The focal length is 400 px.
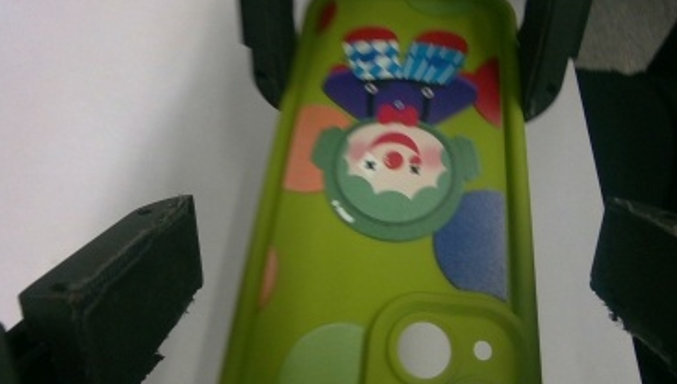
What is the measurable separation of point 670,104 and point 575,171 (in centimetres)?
16.9

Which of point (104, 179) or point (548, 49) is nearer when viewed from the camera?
point (548, 49)

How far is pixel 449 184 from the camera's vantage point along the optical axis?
0.097m

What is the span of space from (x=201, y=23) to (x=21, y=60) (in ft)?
0.333

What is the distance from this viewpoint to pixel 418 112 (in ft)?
0.353

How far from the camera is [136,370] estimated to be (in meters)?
0.079

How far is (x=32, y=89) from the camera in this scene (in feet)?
0.746

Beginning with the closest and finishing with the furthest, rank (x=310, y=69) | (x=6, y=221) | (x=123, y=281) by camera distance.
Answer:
(x=123, y=281), (x=310, y=69), (x=6, y=221)

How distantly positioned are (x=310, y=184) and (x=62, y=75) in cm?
20.5

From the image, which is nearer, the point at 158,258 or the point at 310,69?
the point at 158,258

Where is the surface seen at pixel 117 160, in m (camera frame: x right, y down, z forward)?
(-0.111, -0.016, 0.209)

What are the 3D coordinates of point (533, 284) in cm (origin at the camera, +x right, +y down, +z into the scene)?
(4.3, 2.0, 8.6)

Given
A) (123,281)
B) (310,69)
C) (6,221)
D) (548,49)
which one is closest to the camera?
(123,281)

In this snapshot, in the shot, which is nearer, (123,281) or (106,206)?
(123,281)

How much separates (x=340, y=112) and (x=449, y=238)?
0.147ft

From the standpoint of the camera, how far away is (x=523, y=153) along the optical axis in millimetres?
98

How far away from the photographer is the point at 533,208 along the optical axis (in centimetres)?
19.3

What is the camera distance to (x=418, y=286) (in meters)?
0.089

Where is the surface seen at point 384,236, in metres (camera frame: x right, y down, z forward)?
(0.011, 0.011, 0.096)

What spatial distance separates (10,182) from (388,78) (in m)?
0.200

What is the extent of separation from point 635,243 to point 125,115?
22.9cm

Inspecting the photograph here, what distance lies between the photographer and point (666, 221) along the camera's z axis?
0.259 ft

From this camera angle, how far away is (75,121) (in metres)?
0.219
